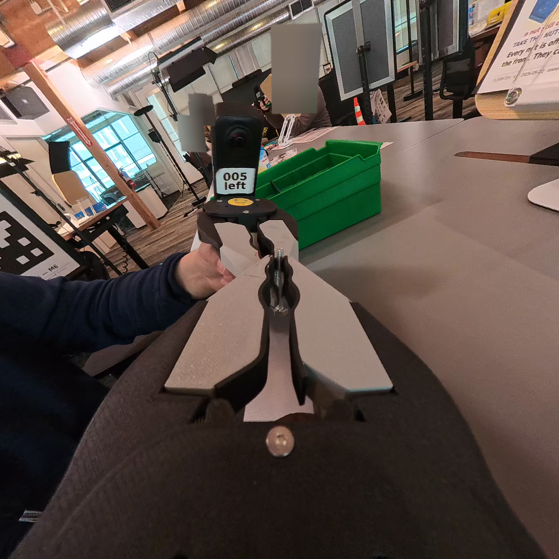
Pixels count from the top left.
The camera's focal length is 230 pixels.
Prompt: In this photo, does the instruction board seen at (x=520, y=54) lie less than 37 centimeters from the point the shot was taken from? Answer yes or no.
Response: yes

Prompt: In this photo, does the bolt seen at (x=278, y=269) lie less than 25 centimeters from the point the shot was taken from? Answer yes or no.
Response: yes

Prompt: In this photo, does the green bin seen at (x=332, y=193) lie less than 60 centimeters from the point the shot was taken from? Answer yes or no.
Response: yes

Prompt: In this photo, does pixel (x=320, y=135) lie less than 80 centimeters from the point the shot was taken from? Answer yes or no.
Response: no

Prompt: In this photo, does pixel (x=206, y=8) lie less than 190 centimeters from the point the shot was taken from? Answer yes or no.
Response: no

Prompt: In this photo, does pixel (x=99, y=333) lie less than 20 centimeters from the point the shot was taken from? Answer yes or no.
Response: no

